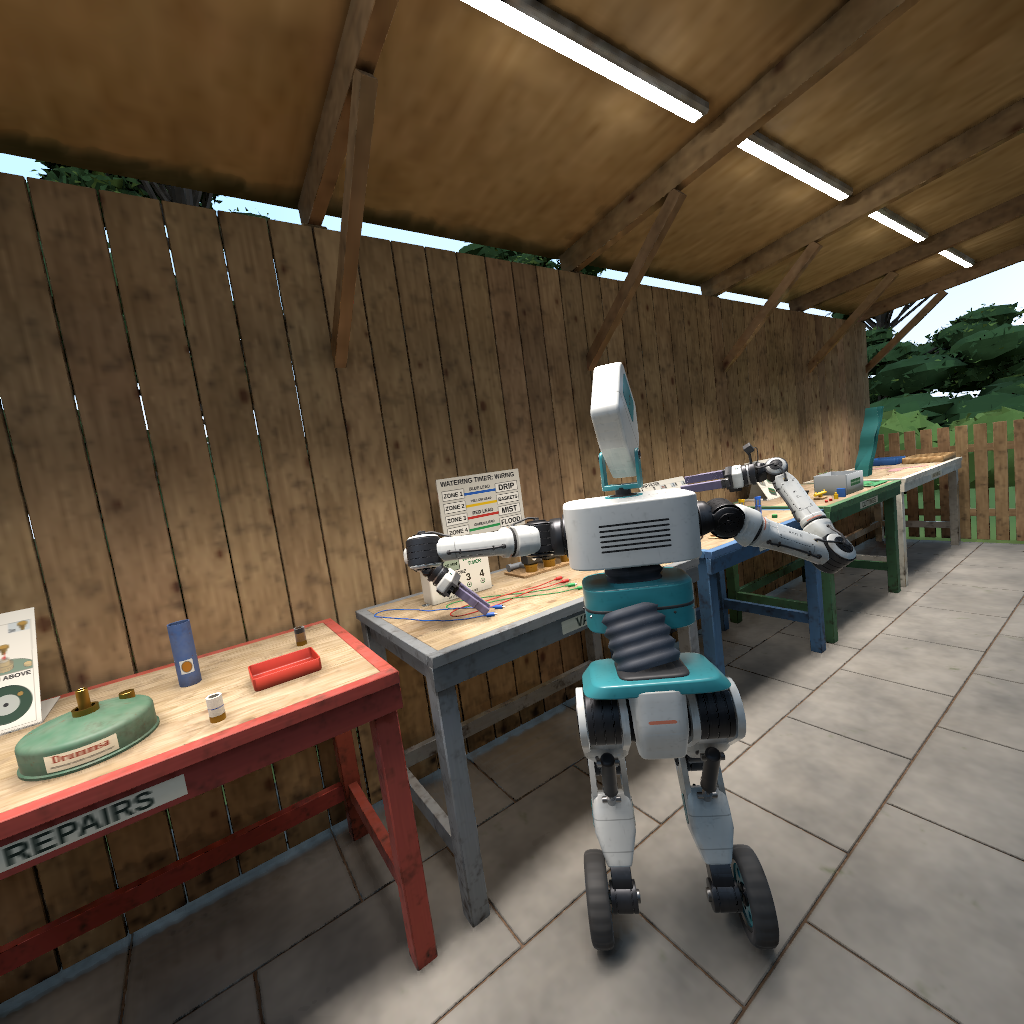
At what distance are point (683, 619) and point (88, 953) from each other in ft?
6.455

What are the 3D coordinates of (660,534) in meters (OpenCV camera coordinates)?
(0.357, 0.054, 1.108)

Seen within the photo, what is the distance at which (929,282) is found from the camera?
4.246 meters

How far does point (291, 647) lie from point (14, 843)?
0.689 meters

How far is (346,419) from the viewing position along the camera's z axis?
1763mm

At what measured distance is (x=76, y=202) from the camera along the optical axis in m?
1.326

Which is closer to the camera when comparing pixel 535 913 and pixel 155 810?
pixel 155 810

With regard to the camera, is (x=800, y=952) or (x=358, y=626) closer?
(x=800, y=952)

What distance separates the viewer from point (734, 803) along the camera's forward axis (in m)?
1.633

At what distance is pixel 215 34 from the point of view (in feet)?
3.776

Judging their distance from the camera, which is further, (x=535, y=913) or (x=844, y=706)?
(x=844, y=706)

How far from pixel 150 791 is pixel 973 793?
2363mm

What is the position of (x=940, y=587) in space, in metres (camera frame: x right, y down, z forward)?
(3.116, 0.549, 3.349)

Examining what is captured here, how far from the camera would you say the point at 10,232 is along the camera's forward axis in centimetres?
125.1

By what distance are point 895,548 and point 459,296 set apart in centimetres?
346.8

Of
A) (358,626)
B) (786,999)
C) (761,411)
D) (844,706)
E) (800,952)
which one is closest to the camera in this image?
(786,999)

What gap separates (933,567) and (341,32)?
4.996m

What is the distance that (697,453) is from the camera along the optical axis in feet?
10.068

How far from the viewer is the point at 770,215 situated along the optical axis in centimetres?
254.0

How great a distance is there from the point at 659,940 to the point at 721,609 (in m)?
2.176

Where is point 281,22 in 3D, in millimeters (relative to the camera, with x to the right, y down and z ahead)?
(-577, -1226, 1154)

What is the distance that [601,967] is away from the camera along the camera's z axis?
3.834 ft

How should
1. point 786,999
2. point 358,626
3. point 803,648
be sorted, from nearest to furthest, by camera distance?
point 786,999 → point 358,626 → point 803,648
